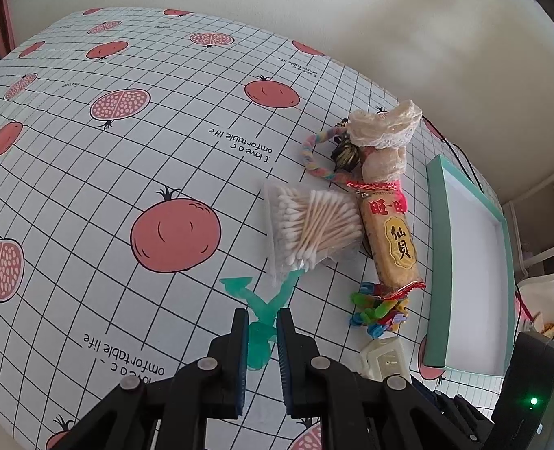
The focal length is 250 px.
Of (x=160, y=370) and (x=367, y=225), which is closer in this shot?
(x=160, y=370)

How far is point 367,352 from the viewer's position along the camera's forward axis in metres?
0.168

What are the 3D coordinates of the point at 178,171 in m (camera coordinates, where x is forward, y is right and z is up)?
(0.203, -0.085, 0.048)

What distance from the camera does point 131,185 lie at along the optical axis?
0.185 m

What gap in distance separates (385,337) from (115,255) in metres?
0.239

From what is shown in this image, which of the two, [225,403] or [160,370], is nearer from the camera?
[225,403]

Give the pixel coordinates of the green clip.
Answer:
(260, 318)

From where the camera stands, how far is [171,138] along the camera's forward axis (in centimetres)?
21.5

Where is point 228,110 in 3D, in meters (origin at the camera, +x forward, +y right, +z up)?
(0.252, -0.051, 0.127)

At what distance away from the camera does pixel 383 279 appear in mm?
173

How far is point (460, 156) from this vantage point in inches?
16.42

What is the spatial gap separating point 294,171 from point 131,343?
0.205 metres

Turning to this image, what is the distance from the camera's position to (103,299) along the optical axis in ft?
0.469

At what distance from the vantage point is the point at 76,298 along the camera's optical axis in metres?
0.135

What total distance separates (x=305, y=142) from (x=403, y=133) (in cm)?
10.1

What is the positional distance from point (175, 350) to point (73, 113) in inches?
10.98

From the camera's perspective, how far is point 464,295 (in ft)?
0.839

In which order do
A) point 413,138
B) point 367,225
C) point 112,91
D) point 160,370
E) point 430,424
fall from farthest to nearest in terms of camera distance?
1. point 413,138
2. point 112,91
3. point 367,225
4. point 160,370
5. point 430,424
